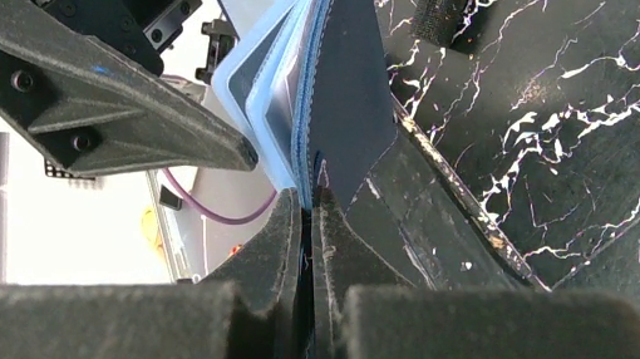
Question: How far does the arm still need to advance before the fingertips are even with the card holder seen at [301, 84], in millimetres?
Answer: 12 millimetres

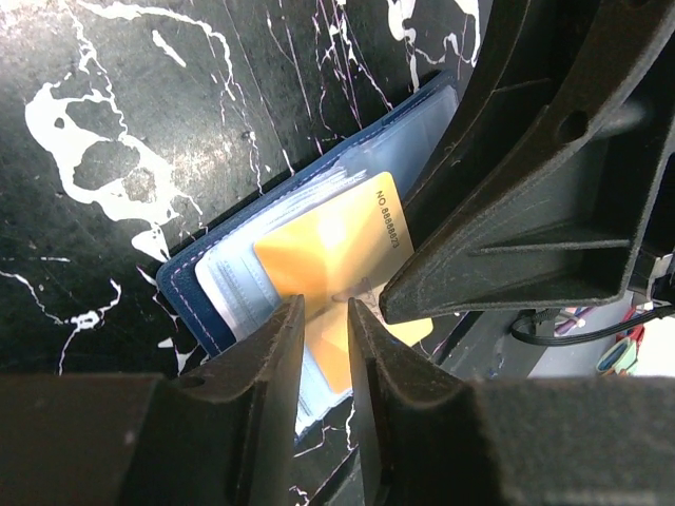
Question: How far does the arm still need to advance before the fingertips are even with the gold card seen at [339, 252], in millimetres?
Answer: 15 millimetres

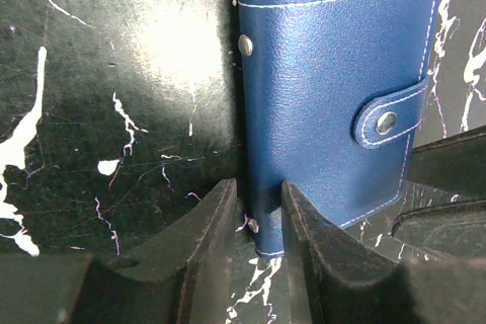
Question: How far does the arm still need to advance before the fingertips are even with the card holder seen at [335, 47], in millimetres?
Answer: 22 millimetres

